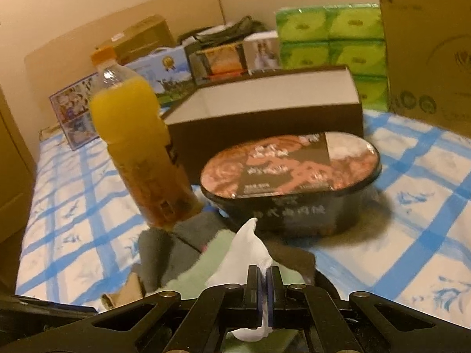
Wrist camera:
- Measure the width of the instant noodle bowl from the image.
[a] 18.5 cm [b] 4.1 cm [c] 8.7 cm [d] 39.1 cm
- a
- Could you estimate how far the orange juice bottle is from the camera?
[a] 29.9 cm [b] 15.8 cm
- a
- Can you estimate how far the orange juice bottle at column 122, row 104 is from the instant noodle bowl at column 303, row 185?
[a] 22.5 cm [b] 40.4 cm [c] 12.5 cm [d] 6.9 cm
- a
